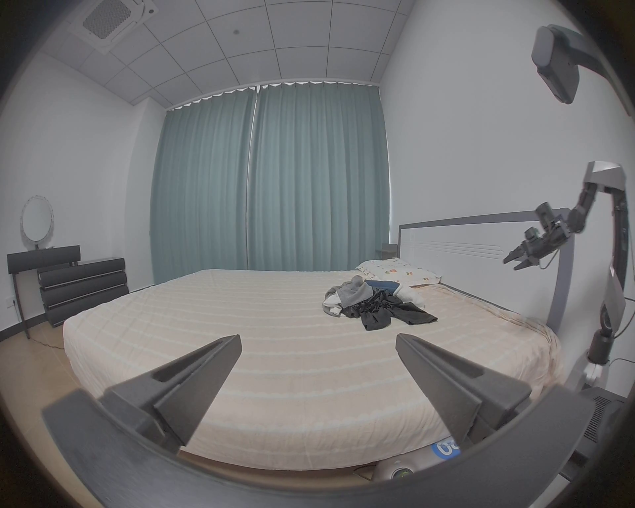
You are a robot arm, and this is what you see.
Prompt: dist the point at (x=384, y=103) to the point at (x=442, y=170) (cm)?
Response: 158.6

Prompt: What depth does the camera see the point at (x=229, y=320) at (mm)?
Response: 623

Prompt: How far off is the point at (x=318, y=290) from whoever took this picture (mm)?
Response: 1066

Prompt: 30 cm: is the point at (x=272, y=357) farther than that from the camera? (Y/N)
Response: Y

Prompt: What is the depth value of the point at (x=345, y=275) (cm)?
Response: 146.5

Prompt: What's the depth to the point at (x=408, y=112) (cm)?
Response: 124.3

